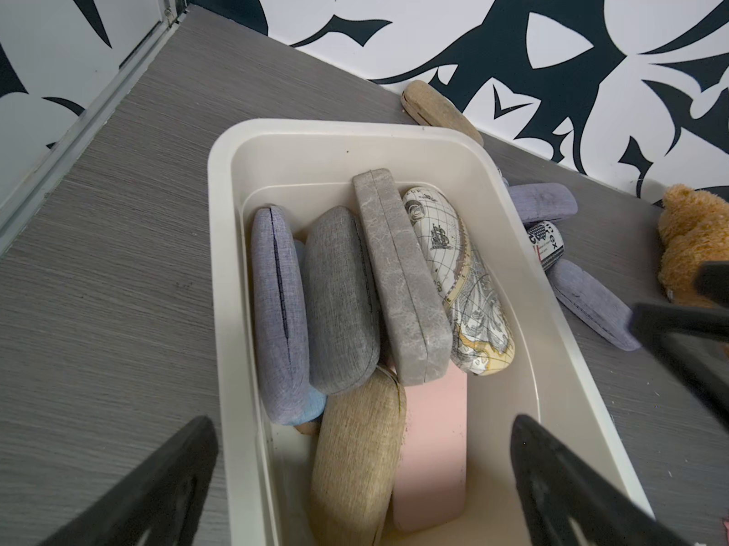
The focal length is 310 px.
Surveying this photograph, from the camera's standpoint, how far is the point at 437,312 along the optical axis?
0.182m

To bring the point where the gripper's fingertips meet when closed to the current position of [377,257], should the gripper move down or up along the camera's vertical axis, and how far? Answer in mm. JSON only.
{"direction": "up", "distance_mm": 58}

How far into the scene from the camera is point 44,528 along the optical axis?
22.3 centimetres

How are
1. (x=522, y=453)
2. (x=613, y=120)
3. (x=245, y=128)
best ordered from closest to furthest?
(x=522, y=453), (x=245, y=128), (x=613, y=120)

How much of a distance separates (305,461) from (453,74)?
1.935 ft

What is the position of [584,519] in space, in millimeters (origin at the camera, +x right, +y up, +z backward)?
(47, -49, -68)

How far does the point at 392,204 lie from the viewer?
9.25 inches

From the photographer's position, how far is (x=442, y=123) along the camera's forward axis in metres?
0.494

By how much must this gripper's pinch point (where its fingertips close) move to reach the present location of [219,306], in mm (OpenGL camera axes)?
(-71, 31, -57)

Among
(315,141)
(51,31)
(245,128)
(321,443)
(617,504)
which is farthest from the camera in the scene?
(51,31)

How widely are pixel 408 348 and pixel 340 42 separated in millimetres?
530

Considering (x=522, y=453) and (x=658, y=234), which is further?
(x=658, y=234)

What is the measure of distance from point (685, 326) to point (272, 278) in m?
0.203

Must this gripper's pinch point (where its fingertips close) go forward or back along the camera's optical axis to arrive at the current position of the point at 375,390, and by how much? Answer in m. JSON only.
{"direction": "forward", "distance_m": 0.122}

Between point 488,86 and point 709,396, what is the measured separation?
565mm

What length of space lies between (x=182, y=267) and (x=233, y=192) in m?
0.185

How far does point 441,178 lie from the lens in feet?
0.938

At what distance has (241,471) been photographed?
13.2 centimetres

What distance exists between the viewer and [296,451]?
0.954 feet

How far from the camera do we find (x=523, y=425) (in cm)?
9.2

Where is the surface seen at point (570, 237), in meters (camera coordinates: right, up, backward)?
(0.359, 0.059, -0.545)

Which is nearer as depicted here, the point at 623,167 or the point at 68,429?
the point at 68,429

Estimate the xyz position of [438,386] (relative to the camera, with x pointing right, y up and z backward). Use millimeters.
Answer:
(59, -85, -250)

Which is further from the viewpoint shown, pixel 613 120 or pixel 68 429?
pixel 613 120

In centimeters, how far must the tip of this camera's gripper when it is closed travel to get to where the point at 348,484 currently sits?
16.1

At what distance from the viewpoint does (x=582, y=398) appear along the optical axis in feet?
0.700

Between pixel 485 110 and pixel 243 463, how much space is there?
643 millimetres
